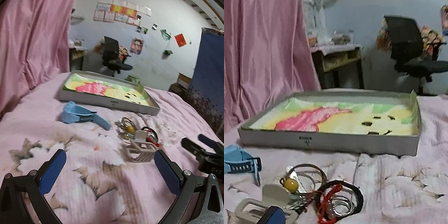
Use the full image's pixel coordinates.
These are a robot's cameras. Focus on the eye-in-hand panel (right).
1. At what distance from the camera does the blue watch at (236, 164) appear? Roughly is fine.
0.27 meters.
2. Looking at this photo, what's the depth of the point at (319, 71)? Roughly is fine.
1.17 meters.
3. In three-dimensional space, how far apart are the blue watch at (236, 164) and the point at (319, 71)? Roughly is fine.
0.96 meters.
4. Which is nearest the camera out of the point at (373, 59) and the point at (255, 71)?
The point at (255, 71).
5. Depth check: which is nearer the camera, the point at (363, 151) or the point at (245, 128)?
The point at (363, 151).
